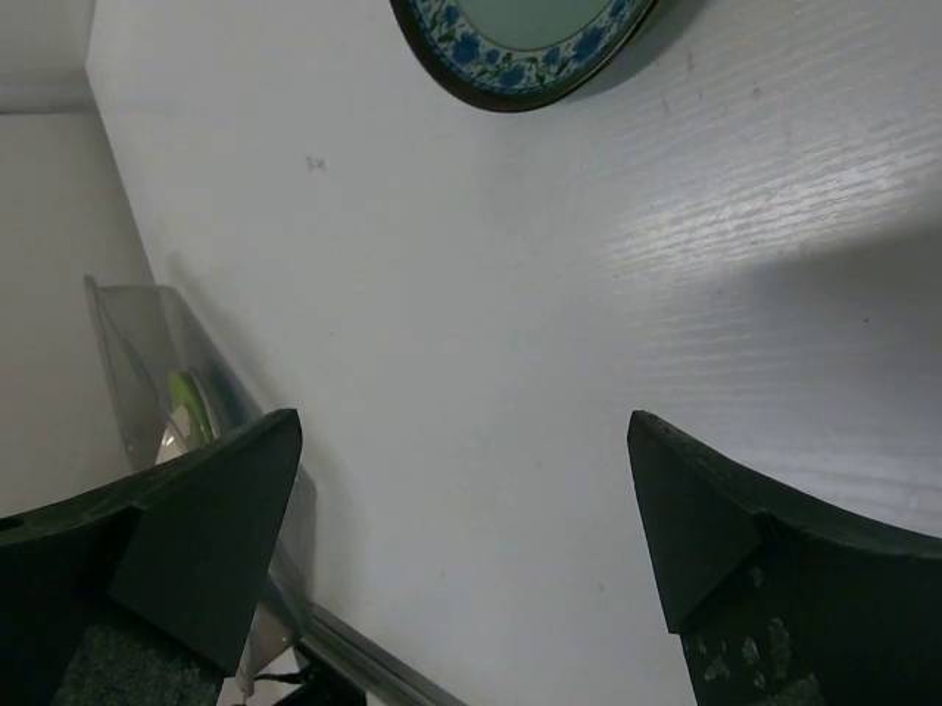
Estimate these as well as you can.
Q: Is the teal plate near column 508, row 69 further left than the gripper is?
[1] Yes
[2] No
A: [2] No
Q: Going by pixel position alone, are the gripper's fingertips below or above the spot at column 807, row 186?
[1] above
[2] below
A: [2] below
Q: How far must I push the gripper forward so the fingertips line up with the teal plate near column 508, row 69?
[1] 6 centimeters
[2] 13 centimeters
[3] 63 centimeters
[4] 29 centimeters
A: [2] 13 centimeters
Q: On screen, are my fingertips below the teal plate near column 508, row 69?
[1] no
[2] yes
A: [2] yes
